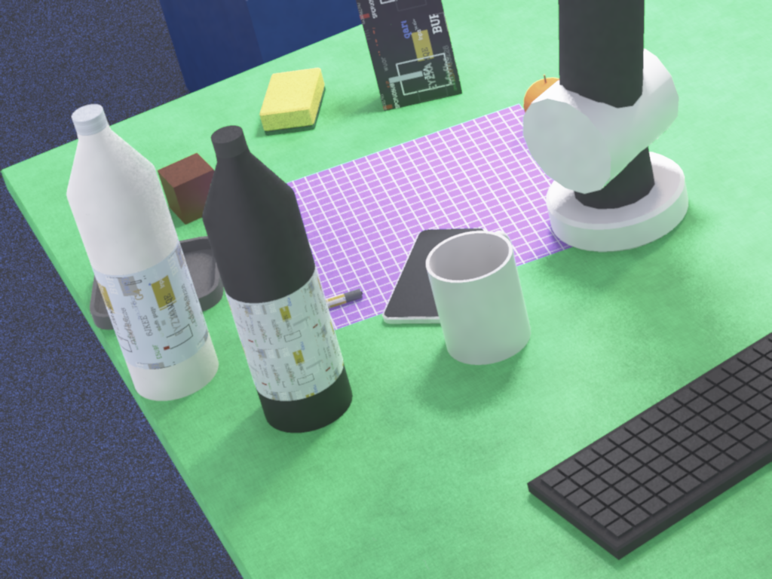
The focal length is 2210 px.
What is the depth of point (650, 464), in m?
1.94
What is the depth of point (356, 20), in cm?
368.3
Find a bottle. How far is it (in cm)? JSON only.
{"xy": [274, 289], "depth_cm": 201.9}
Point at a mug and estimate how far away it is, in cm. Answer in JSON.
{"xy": [479, 297], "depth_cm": 209.3}
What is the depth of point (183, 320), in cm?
216.6
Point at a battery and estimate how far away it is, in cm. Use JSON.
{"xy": [344, 298], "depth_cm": 226.9}
